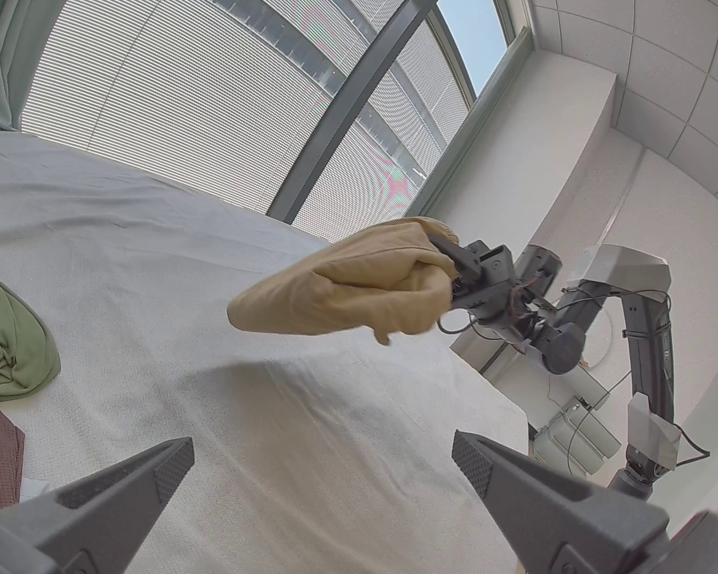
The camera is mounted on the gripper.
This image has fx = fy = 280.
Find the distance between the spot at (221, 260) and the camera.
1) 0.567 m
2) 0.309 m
1
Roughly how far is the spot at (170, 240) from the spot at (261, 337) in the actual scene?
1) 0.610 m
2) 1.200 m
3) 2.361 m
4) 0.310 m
4
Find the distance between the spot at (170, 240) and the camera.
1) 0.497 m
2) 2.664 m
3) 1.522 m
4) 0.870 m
1
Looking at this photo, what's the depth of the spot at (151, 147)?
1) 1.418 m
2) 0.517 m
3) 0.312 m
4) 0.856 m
4
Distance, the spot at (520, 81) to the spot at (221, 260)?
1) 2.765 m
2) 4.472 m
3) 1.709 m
1
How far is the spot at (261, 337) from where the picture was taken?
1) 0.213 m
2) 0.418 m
2
